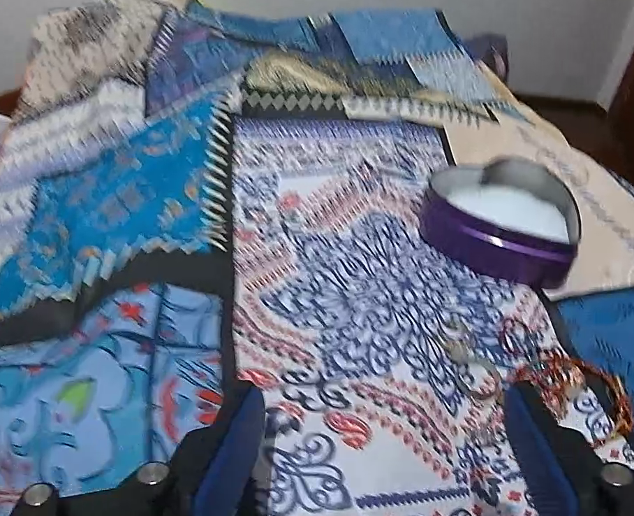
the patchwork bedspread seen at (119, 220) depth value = 0.233 metres.
